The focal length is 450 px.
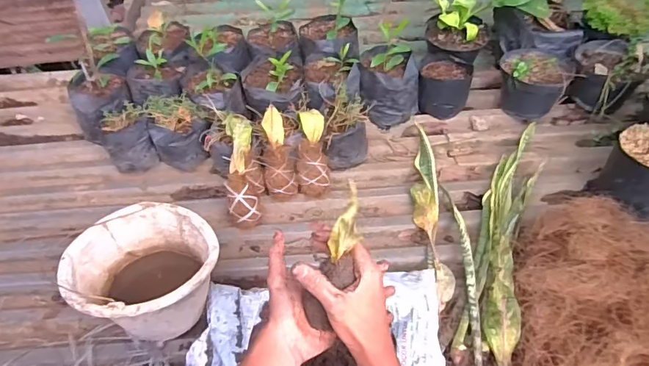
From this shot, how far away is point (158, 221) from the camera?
0.823 metres

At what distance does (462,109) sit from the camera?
118.3 centimetres

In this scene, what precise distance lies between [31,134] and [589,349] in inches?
53.52

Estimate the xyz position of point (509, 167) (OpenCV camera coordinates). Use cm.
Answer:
(41.8, -3.6, 100.7)

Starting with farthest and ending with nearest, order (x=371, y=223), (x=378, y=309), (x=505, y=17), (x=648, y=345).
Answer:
(x=505, y=17) > (x=371, y=223) > (x=648, y=345) > (x=378, y=309)

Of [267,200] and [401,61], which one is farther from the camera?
[401,61]

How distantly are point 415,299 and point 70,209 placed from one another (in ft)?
2.673

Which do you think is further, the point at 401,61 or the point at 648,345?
the point at 401,61

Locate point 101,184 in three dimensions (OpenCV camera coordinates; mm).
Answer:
(-547, 3, 1097)

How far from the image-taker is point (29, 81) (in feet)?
4.689

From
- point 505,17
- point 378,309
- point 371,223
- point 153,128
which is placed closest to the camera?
point 378,309

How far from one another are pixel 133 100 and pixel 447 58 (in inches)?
31.75

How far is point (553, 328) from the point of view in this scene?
0.700m

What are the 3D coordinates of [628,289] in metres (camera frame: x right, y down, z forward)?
(0.488, 0.171, 0.718)

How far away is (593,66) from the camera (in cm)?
110.4

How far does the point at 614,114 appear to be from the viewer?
115.9cm

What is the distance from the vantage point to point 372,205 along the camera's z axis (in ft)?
3.365

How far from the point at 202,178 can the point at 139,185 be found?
0.148 metres

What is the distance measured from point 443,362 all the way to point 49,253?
828 millimetres

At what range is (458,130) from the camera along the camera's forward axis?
3.747 ft

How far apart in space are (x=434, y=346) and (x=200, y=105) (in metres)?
0.748

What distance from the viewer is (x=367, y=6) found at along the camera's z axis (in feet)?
5.021

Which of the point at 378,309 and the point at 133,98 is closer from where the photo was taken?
the point at 378,309
